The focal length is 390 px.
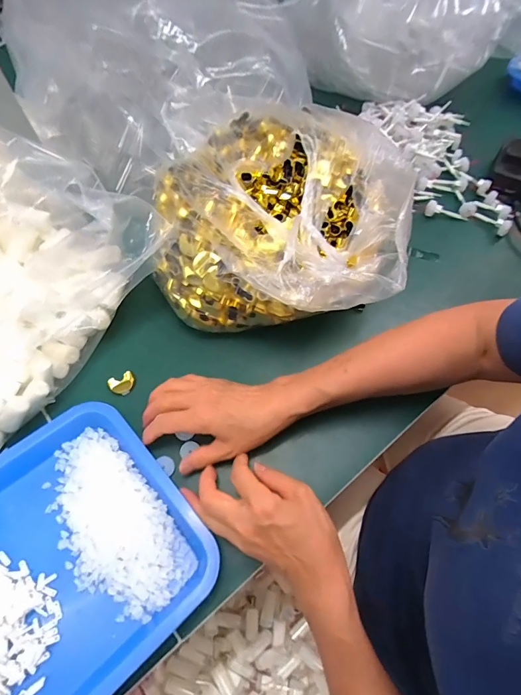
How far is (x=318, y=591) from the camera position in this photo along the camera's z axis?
0.311 metres

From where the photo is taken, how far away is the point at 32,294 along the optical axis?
17.13 inches

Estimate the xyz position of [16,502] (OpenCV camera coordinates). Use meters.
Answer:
(-0.238, 0.151, 0.376)

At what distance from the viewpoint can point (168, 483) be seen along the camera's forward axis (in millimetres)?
378

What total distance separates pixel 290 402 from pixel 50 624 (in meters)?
0.281

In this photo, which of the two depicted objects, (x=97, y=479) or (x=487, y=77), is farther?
(x=487, y=77)

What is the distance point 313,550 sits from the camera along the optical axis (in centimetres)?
31.6

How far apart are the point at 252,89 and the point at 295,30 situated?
0.145 meters

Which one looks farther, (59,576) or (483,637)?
(59,576)

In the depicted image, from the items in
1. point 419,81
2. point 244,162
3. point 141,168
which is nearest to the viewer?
point 244,162

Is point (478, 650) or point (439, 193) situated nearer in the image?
point (478, 650)

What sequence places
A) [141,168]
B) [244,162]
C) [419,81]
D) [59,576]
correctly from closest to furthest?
[59,576] < [244,162] < [141,168] < [419,81]

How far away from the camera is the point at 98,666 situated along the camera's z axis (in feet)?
1.047

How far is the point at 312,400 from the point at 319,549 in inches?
5.00

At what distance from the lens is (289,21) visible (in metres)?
0.578

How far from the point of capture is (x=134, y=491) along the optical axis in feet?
1.232

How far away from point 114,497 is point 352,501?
323mm

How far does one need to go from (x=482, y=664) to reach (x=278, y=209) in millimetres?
424

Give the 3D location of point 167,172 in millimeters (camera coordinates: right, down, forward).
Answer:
(-109, -205, 452)

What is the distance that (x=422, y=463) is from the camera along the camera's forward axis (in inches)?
18.62

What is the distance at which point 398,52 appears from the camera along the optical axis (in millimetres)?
546

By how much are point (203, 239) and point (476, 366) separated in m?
0.289

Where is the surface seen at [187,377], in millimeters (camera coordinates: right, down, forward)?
(-78, 32, 414)
